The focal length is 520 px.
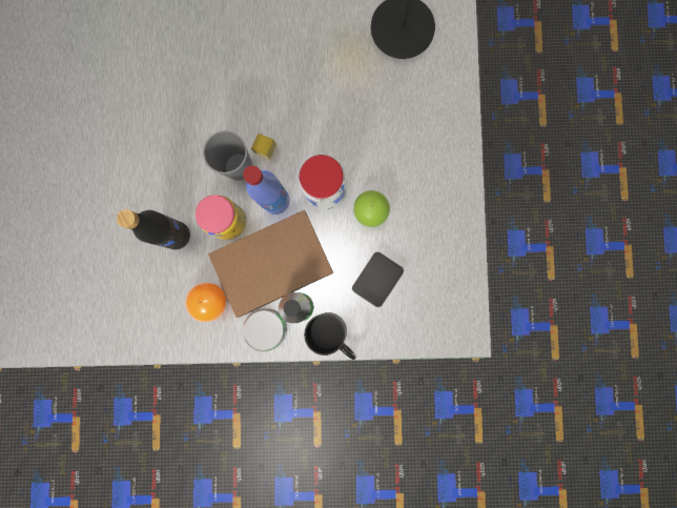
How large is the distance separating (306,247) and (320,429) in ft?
2.793

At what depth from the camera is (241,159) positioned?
3.642 feet

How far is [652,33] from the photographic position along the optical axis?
1741 millimetres

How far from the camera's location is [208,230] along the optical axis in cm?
99.8

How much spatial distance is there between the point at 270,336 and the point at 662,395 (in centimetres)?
134.9

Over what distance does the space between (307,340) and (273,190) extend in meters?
0.284

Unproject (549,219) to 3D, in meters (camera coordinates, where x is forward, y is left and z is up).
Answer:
(1.705, -0.697, 0.115)

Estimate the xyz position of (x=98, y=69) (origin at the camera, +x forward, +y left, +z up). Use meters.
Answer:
(1.146, 0.514, 0.394)

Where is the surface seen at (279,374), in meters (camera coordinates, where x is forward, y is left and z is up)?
(1.704, 0.192, -0.390)

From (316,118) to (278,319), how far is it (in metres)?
0.429

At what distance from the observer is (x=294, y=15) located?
44.72 inches

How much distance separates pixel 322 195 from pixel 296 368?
2.909 ft

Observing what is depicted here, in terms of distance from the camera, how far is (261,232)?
1062 mm

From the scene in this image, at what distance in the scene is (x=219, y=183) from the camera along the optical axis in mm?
1112

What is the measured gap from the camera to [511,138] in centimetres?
173.3

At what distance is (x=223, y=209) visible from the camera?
1.000 m

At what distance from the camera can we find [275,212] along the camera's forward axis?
1082 mm

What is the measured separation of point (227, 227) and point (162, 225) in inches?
4.54
